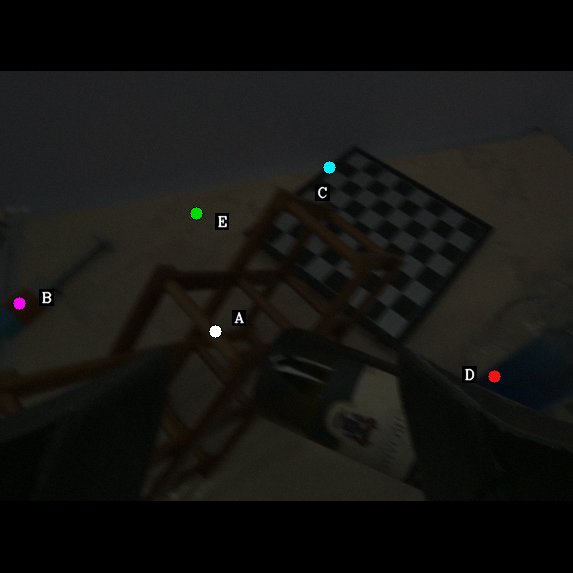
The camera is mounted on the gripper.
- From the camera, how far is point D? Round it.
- about 0.39 meters
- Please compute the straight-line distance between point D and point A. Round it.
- about 0.29 meters
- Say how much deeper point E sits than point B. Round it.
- about 0.14 meters
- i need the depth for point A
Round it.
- about 0.33 meters
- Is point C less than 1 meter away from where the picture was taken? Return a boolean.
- true
